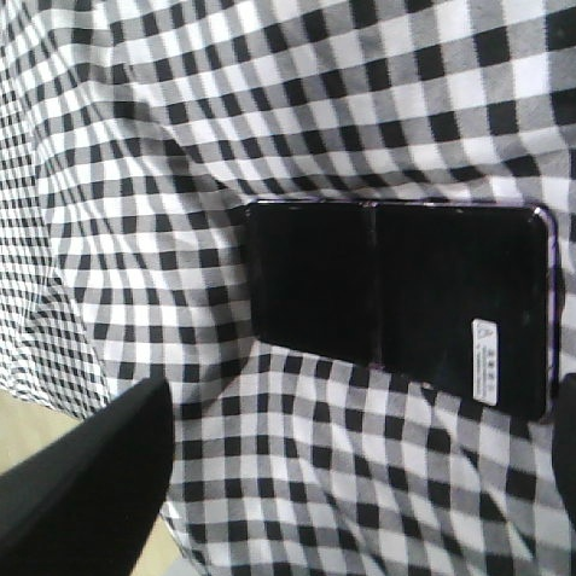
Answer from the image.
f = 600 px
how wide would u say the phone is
roughly 0.074 metres
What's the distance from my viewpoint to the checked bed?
roughly 0.221 metres
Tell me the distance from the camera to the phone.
roughly 0.251 metres
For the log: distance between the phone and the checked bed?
roughly 0.083 metres
